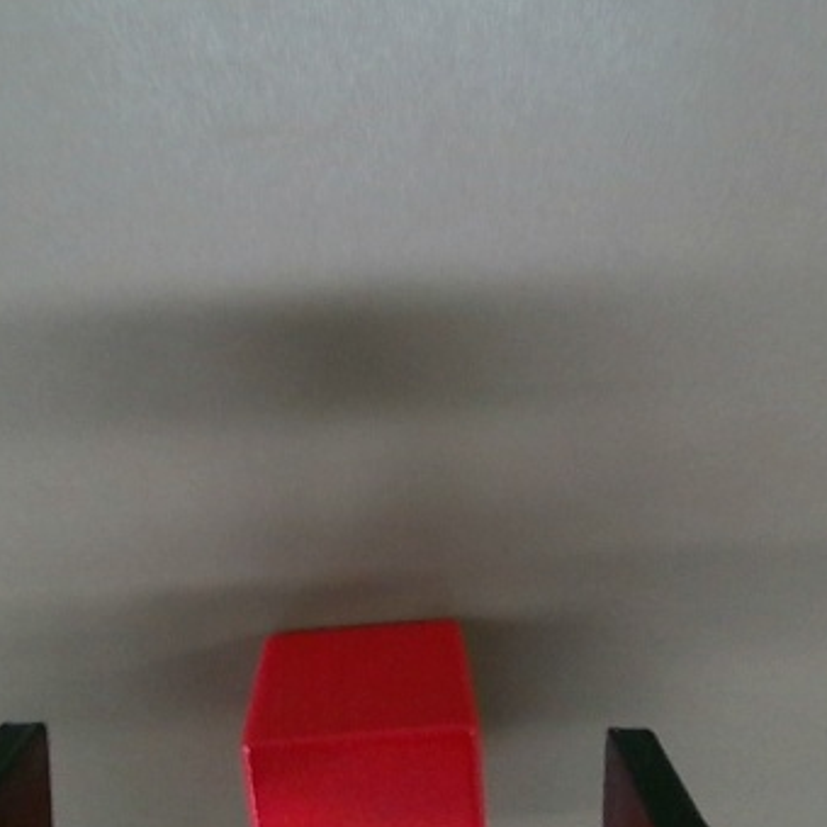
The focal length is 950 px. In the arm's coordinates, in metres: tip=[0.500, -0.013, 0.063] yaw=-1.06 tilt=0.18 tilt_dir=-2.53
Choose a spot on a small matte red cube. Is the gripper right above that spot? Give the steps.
Small matte red cube: at (361, 806)
Spot straight below the gripper: (341, 576)
Gap right in the picture ≈ 0.004 m
Gap up in the picture ≈ -0.030 m
Picture right, in the arm's axes = (cos(yaw), sin(yaw)) = (cos(-1.06), sin(-1.06)) = (0.489, -0.872)
Picture up, in the arm's axes = (-sin(yaw), cos(yaw)) = (0.872, 0.489)
Move = gap right * picture right + gap up * picture up = 0.004 * (0.489, -0.872) + (-0.030) * (0.872, 0.489) = (-0.024, -0.018) m
Goal = tip + move = (0.500, -0.013) + (-0.024, -0.018) = (0.476, -0.031) m
Distance to move = sqrt((-0.024)^2 + (-0.018)^2) = 0.030 m
Lined up (within 0.02 m)? 0.030 >= 0.02, so no
